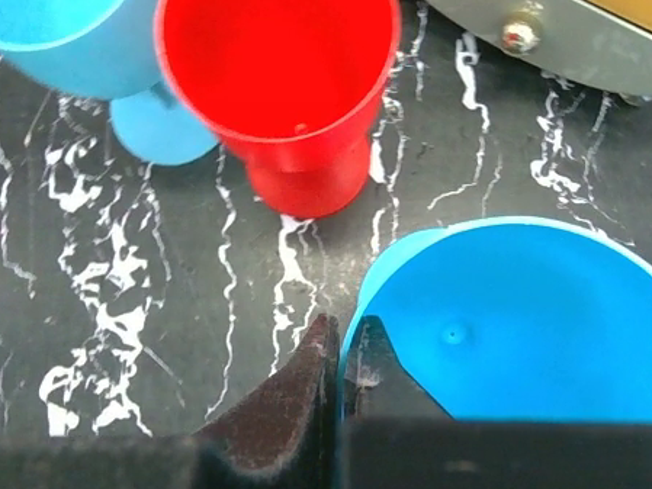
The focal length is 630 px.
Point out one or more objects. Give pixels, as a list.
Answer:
- blue wine glass (555, 328)

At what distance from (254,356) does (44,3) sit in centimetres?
20.7

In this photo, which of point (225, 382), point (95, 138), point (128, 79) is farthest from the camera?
point (95, 138)

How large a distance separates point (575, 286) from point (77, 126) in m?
0.331

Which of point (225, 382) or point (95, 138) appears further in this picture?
point (95, 138)

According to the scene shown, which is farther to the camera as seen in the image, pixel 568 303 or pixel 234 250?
pixel 234 250

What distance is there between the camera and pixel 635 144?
373 millimetres

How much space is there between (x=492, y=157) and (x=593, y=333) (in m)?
0.230

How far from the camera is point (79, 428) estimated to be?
14.56 inches

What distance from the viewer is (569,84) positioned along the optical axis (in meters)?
0.381

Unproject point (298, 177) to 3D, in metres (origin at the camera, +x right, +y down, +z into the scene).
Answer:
(-0.015, -0.038, 0.361)

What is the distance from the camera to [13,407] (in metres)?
0.374

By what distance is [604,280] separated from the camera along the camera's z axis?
0.151m

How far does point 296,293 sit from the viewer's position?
0.373m

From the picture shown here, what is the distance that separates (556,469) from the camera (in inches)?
1.23

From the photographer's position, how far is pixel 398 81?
388mm

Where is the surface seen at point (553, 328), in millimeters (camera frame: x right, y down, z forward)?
(65, 24, 173)

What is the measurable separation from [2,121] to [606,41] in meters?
0.351
